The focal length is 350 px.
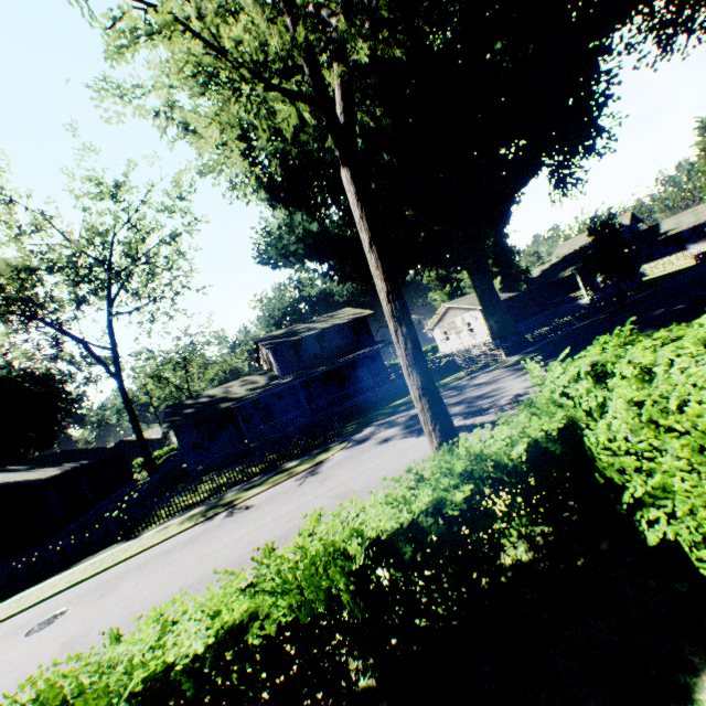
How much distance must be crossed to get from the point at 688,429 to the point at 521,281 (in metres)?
44.2

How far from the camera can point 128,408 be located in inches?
1382

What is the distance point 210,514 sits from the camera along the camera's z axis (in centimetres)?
1592

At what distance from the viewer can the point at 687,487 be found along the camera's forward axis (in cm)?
372

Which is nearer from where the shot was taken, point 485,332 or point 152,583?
point 152,583

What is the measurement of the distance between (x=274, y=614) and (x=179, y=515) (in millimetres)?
17606

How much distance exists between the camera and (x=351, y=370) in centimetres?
3519

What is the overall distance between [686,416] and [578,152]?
37.3 m

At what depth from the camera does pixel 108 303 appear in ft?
110

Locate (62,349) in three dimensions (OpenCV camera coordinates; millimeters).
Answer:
(-28820, -383, 35000)

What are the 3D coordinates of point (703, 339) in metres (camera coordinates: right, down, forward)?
(4.14, -0.16, 4.17)

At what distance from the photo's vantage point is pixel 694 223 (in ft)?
157

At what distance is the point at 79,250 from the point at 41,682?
3427 cm

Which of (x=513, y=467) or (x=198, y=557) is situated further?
(x=198, y=557)

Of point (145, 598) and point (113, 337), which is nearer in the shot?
point (145, 598)

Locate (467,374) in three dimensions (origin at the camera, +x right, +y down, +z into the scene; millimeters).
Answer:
(8283, 1561, 25609)

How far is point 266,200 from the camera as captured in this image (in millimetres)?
26391

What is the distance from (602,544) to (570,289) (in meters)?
48.1

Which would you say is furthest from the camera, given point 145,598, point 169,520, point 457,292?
point 457,292

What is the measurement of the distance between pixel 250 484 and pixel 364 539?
53.2ft

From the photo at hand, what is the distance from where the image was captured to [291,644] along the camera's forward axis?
3736 millimetres

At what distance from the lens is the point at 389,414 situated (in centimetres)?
2339

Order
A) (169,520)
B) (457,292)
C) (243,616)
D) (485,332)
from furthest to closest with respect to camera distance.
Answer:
(457,292)
(485,332)
(169,520)
(243,616)
